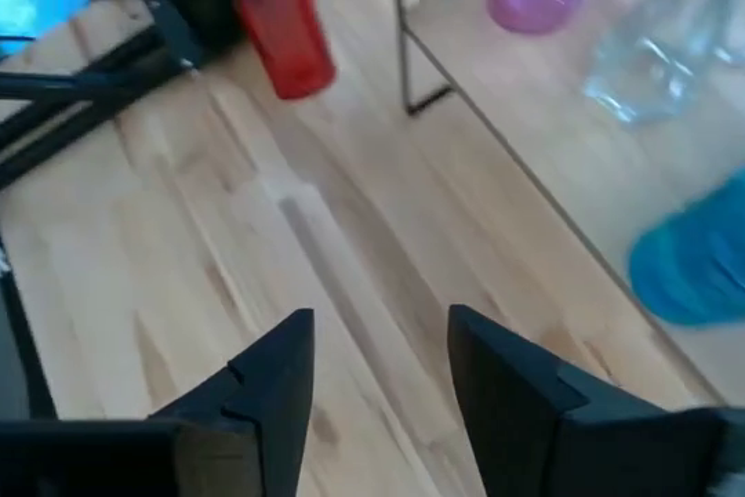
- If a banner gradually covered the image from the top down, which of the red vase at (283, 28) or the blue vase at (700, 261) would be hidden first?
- the red vase
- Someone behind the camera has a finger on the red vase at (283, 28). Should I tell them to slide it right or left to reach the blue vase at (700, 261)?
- right
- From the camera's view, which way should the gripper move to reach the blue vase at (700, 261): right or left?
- right
